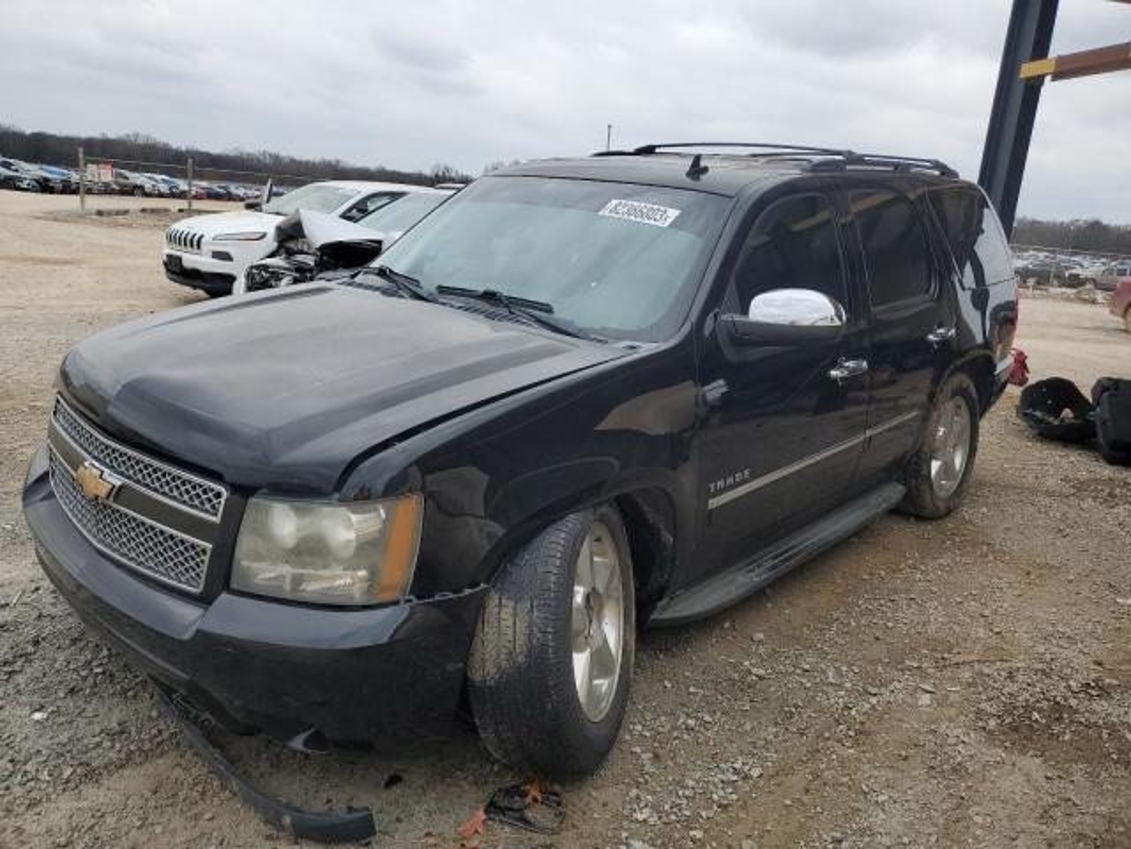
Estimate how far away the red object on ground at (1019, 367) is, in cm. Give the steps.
Edge pixels: (1022, 349), (1017, 387)
Actual span ~ 28.5 cm
Span in the image = sqrt((1022 - 1017)**2 + (387 - 349)**2) = 38 px
Focal length ~ 970 px
Depth = focal length * actual span / span in the image = 970 * 28.5 / 38 = 727.5 cm
